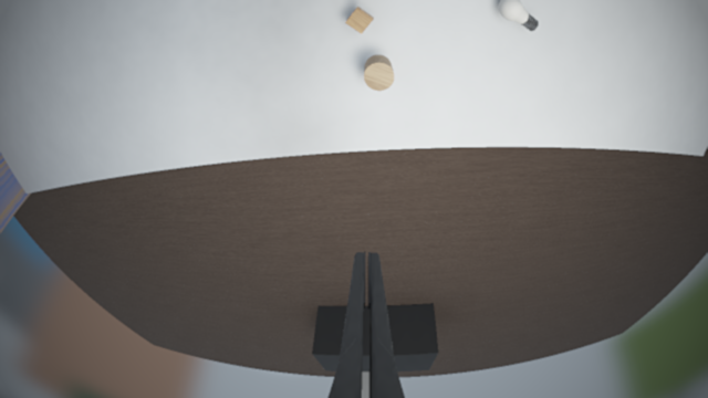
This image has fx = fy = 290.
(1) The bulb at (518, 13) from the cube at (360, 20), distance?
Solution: It comes to 0.164 m.
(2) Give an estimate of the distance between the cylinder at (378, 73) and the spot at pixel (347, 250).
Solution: It's about 1.350 m.
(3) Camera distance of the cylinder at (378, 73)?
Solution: Approximately 0.272 m.
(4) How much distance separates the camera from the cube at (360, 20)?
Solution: Depth: 0.248 m.
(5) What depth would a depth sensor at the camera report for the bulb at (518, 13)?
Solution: Around 0.217 m.
